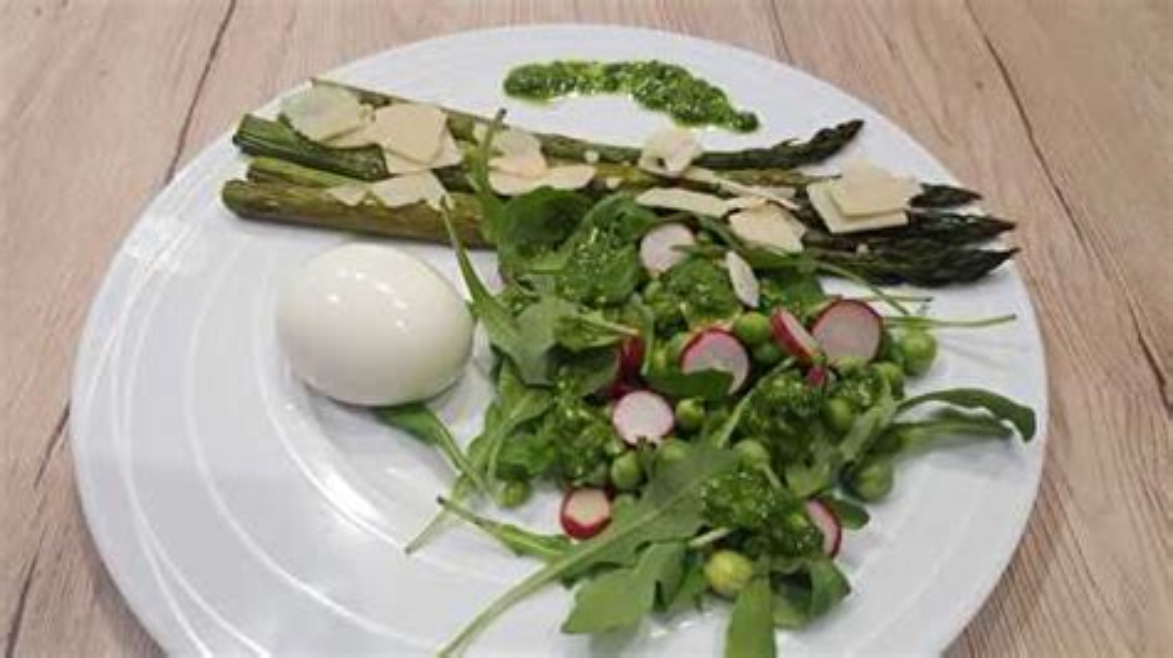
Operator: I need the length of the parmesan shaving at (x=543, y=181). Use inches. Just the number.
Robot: 1.2
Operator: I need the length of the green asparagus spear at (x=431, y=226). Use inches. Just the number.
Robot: 9.1
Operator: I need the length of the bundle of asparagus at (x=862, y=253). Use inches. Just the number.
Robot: 9.2
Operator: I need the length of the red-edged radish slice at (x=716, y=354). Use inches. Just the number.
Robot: 0.7
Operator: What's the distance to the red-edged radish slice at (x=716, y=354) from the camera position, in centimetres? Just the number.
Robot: 45.5
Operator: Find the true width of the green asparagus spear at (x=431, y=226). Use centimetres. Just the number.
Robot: 1.4
